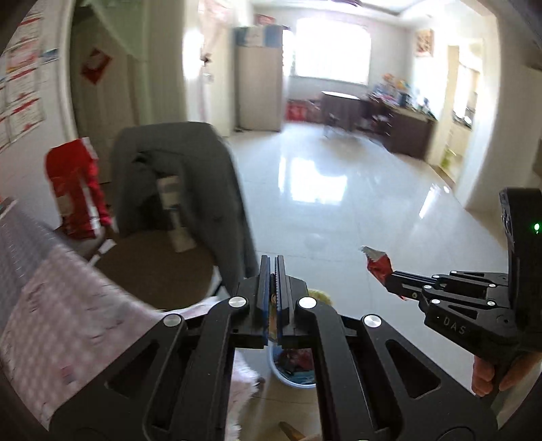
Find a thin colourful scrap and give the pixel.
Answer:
(273, 305)

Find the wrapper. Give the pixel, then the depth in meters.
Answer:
[378, 263], 0.182 meters

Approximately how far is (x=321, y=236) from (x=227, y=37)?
2862 mm

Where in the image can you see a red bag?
(75,183)

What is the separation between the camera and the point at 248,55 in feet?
8.38

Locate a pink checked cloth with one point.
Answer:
(68, 305)

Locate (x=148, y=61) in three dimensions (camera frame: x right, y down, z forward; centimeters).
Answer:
(-116.4, -139.2, 134.1)

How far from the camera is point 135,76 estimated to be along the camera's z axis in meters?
1.37

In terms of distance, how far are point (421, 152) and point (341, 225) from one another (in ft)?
8.20

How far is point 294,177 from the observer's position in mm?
1959

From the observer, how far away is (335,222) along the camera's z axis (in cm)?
145.4

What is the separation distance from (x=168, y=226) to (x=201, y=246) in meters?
0.17

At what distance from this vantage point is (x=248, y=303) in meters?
0.08

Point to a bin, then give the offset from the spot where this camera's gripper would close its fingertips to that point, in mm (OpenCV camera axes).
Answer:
(288, 382), offset (48, 462, 318)

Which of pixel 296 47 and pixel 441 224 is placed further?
pixel 296 47

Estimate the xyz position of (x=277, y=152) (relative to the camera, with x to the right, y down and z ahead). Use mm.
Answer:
(72, -690, 2480)

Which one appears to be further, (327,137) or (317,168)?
(327,137)

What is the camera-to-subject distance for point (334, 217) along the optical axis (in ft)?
4.90

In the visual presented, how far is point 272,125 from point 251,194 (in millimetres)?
1941

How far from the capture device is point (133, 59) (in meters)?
1.25

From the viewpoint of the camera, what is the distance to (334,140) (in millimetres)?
2983

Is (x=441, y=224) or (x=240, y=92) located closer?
(x=441, y=224)

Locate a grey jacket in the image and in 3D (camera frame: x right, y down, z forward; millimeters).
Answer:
[180,163], at (-257, -129, 536)
